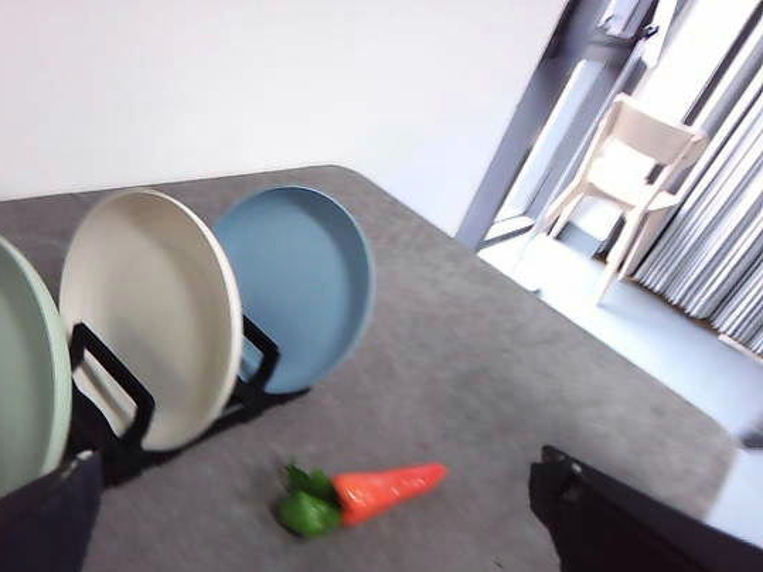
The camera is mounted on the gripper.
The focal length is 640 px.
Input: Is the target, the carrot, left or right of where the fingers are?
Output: right
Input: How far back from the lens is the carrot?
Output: 0.534m
